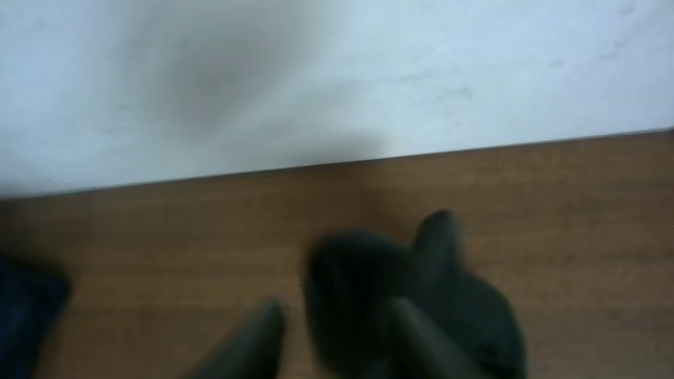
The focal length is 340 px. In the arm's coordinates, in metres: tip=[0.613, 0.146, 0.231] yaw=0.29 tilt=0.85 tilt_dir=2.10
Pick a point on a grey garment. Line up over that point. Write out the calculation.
Grey garment: at (469, 316)
Spot straight below the gripper: (402, 324)
Error right in the image ≈ 0.055 m
Error up in the image ≈ 0.006 m
Image right, in the arm's axes = (cos(yaw), sin(yaw)) = (cos(0.29), sin(0.29)) = (0.958, 0.286)
Image up, in the arm's axes = (-sin(yaw), cos(yaw)) = (-0.286, 0.958)
Move = error right * image right + error up * image up = 0.055 * (0.958, 0.286) + 0.006 * (-0.286, 0.958) = (0.051, 0.021) m
New position = tip + move = (0.613, 0.146) + (0.051, 0.021) = (0.664, 0.167) m
Length of the move = sqrt(0.051^2 + 0.021^2) = 0.055 m
Lined up before the move (within 0.02 m)? 0.055 >= 0.02, so no
